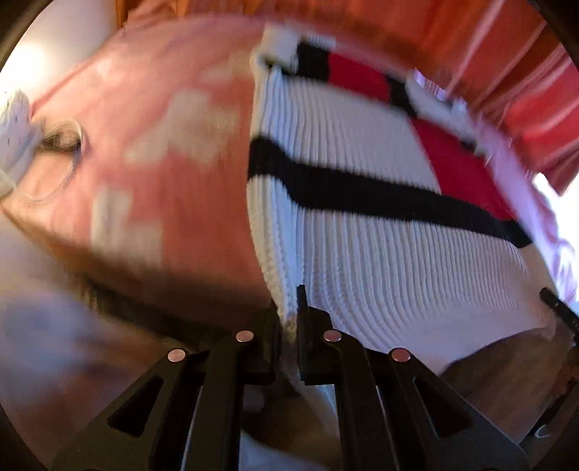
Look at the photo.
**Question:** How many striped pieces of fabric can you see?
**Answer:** You can see one striped piece of fabric.

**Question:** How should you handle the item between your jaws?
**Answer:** Hold it with a gentle but secure grip and move it slowly so the soft fabric doesn't snag or stretch.

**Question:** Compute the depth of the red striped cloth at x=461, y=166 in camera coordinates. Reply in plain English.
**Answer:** Its depth is about 24 cm.

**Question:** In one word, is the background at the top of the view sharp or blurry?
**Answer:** Blurry

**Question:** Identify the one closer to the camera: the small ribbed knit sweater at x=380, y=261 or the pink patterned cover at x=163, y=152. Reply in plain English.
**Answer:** Pretty sure it's the small ribbed knit sweater.

